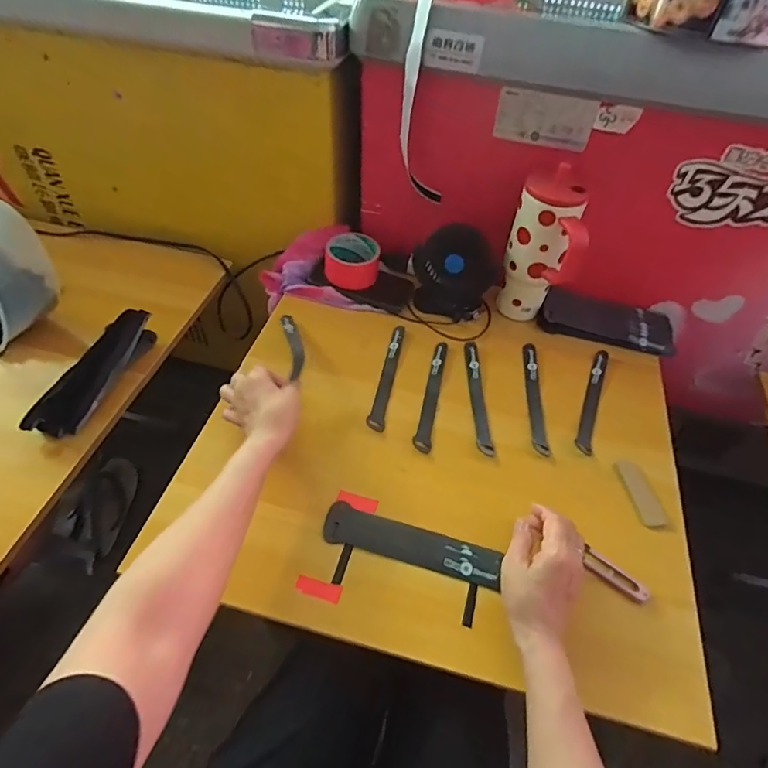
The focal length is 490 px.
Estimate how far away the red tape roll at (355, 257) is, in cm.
80.3
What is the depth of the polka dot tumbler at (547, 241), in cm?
71.0
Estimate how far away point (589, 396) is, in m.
0.690
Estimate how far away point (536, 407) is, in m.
0.685
